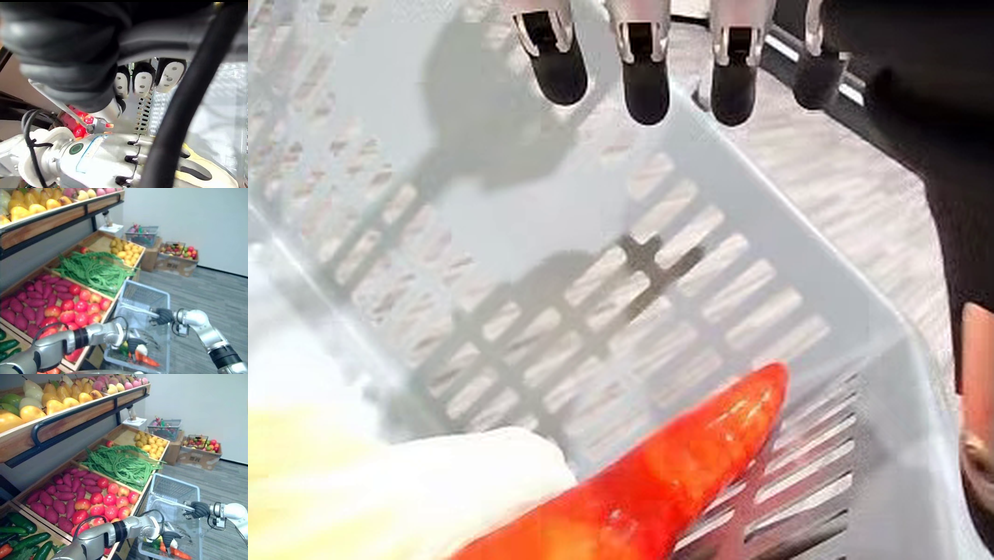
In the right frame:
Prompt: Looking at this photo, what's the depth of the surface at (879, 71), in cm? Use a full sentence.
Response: The depth of the surface at (879, 71) is 5.9 cm.

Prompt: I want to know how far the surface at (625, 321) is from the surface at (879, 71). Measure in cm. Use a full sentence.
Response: The distance from the surface at (625, 321) to the surface at (879, 71) is 18.2 cm.

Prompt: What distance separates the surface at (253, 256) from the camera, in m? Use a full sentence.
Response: In camera coordinates, the surface at (253, 256) has a depth of 0.275 m.

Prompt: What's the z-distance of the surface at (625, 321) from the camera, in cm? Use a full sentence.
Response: The surface at (625, 321) is at a depth of 23.5 cm.

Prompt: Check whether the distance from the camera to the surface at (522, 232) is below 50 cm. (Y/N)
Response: Y.

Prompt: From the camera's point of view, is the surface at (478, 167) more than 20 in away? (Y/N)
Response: N.

